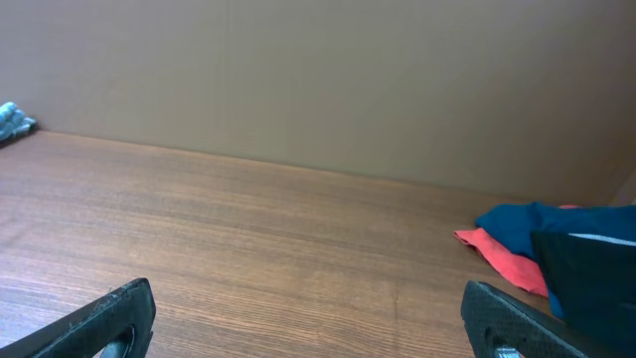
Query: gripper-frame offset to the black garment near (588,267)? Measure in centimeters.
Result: It's 29.6 cm to the right, 16.1 cm down and 20.6 cm forward.
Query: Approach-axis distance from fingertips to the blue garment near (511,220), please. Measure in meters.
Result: 0.312 m from the fingertips.
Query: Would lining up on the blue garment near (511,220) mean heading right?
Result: Yes
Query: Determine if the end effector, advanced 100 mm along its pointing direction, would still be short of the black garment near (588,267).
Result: Yes
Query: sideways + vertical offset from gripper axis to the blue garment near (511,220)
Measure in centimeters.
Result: To center the blue garment near (511,220) on the tool axis, the gripper moves 27.1 cm to the right and 16.8 cm down.
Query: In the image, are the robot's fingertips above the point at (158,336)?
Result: Yes.
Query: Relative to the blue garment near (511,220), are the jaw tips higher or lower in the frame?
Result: In the frame, the jaw tips appear lower than the blue garment near (511,220).
